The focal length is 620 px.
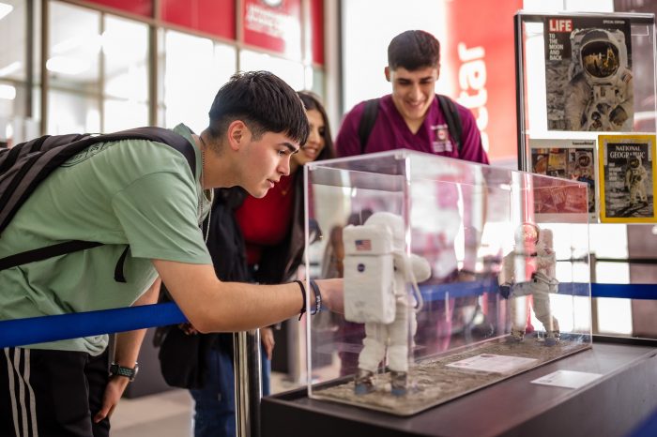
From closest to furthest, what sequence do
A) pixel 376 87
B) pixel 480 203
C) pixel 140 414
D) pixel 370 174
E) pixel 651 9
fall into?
pixel 370 174 < pixel 480 203 < pixel 651 9 < pixel 140 414 < pixel 376 87

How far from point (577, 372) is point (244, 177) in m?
0.85

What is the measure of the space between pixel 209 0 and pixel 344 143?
202 inches

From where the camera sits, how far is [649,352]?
1.62 m

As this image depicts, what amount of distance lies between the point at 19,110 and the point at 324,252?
510cm

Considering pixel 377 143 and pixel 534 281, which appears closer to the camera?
pixel 534 281

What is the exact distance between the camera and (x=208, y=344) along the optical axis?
6.81ft

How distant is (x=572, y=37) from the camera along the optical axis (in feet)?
6.86

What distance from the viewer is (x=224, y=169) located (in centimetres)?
141

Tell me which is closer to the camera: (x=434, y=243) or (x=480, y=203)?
(x=434, y=243)

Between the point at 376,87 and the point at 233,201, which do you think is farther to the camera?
the point at 376,87

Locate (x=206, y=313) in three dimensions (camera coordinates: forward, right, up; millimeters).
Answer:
(1124, -221, -174)

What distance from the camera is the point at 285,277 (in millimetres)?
2396

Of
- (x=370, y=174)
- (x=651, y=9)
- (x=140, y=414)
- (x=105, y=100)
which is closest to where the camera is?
(x=370, y=174)

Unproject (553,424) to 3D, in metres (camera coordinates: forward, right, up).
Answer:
(1.05, 0.38, -0.35)

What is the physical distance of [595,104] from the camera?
208 centimetres

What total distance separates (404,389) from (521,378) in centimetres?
36

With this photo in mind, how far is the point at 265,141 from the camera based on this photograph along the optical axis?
4.47ft

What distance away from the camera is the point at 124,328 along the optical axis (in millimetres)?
1348

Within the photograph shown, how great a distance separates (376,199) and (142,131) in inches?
19.5

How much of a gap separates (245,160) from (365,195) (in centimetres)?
37

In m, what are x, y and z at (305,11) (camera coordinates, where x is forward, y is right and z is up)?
(7.68, -0.29, 2.58)

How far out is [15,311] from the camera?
127cm
